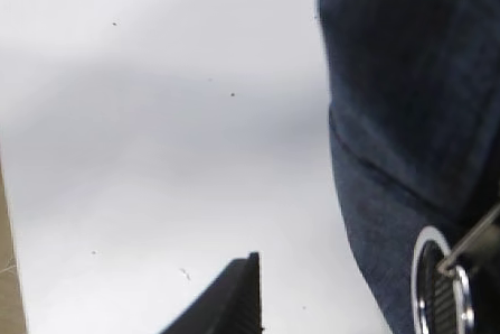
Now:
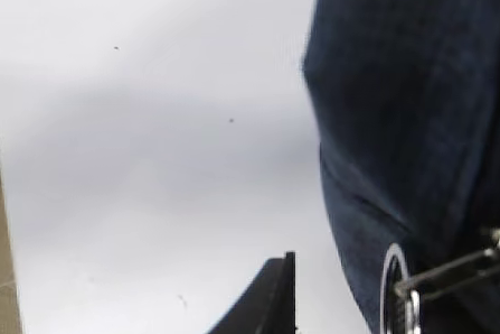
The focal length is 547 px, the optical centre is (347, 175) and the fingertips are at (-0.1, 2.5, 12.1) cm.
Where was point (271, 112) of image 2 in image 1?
[274, 85]
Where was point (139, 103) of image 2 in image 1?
[137, 78]
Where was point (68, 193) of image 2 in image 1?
[67, 170]
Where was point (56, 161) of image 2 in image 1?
[54, 140]
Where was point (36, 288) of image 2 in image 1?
[35, 262]
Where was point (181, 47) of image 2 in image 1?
[181, 21]
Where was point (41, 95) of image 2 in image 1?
[39, 74]
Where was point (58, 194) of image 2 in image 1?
[57, 171]
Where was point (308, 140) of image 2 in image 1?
[315, 109]
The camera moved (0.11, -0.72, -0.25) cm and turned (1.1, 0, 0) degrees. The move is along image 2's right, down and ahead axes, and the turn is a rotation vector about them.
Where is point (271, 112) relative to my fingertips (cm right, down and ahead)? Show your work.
In image 1: (274, 85)
Lens distortion: small
With the camera's turn undone = (274, 85) rotated by (-1.1, 0, 0) degrees = (274, 96)
Disparity in y = 96 − 112 = -16 px
Pixels from centre = 96 − 175 = -79 px
Depth = (focal length × move down − pixels from centre × move ahead) / disparity = (547 × (-0.72) − (-79) × (-0.25)) / (-16) = (-393.84 − 19.75) / (-16) = -413.59 / (-16) = 25.8 cm
Right of the camera = (x − centre x) × depth / focal length = (271 − 347) × 25.8 / 547 = -3.6 cm
Down from the camera = (y − centre y) × depth / focal length = (112 − 175) × 25.8 / 547 = -3.0 cm
From the fingertips = (right, down, depth) − fingertips = (-3.6, -3.0, 25.8) − (-0.1, 2.5, 12.1) = (-3.5, -5.5, 13.7) cm
Between the fingers? no
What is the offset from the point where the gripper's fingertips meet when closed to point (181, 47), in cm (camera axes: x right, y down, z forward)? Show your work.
In image 1: (181, 21)
Lens distortion: small
With the camera's turn undone = (181, 21) rotated by (-1.1, 0, 0) degrees = (182, 32)
Disparity in y = 32 − 47 = -15 px
Pixels from centre = 32 − 175 = -143 px
Depth = (focal length × move down − pixels from centre × move ahead) / disparity = (547 × (-0.72) − (-143) × (-0.25)) / (-15) = (-393.84 − 35.75) / (-15) = -429.59 / (-15) = 28.6 cm
Right of the camera = (x − centre x) × depth / focal length = (181 − 347) × 28.6 / 547 = -8.7 cm
Down from the camera = (y − centre y) × depth / focal length = (47 − 175) × 28.6 / 547 = -6.7 cm
From the fingertips = (right, down, depth) − fingertips = (-8.7, -6.7, 28.6) − (-0.1, 2.5, 12.1) = (-8.6, -9.2, 16.5) cm
Between the fingers? no
